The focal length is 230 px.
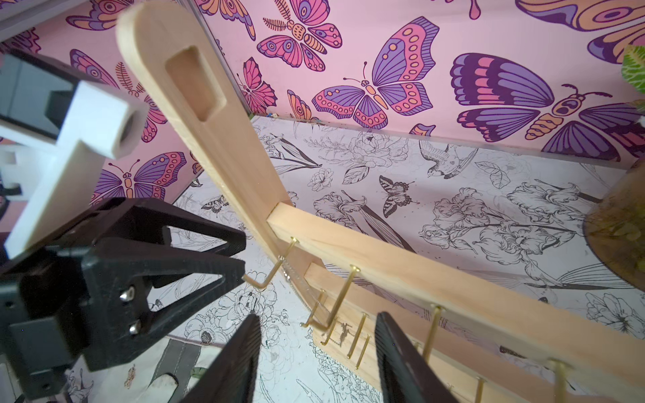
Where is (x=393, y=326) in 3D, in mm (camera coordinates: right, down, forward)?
(28, 44, 83)

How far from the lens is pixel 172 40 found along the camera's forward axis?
0.089 m

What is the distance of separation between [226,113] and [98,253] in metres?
0.089

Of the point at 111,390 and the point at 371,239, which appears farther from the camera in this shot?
the point at 111,390

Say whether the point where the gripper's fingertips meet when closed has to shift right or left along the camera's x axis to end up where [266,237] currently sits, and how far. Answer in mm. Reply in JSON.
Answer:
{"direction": "left", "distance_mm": 35}

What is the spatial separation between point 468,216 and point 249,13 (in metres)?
0.618

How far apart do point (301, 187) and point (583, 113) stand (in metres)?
0.504

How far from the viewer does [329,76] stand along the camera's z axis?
55.0 cm

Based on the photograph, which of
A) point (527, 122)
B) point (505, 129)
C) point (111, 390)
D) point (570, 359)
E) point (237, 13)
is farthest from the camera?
point (237, 13)

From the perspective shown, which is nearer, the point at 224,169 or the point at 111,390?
the point at 224,169

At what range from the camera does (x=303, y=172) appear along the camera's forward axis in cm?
54.4

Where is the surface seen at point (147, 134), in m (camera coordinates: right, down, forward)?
(-0.441, -0.153, 0.590)

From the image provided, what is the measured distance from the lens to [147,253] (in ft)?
0.403

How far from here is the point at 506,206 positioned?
376mm

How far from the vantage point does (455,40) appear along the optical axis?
383 mm

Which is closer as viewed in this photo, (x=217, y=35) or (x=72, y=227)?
(x=72, y=227)

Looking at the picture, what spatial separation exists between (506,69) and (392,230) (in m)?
0.313

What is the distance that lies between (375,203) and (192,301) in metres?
0.363

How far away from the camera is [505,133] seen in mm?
448

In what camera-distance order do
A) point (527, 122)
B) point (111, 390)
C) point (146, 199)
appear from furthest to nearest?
1. point (527, 122)
2. point (111, 390)
3. point (146, 199)

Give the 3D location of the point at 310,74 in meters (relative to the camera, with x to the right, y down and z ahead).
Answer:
(-0.015, -0.289, 0.573)

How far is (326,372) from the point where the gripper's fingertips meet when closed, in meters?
0.277

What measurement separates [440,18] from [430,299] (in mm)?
441

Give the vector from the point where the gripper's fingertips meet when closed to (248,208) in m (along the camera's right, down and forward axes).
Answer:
(-0.042, -0.044, 0.040)

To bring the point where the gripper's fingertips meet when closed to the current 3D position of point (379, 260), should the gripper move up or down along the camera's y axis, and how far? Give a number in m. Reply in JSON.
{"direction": "up", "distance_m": 0.020}

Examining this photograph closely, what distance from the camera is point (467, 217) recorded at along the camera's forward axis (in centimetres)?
38.1

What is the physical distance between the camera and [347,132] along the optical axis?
58.4 centimetres
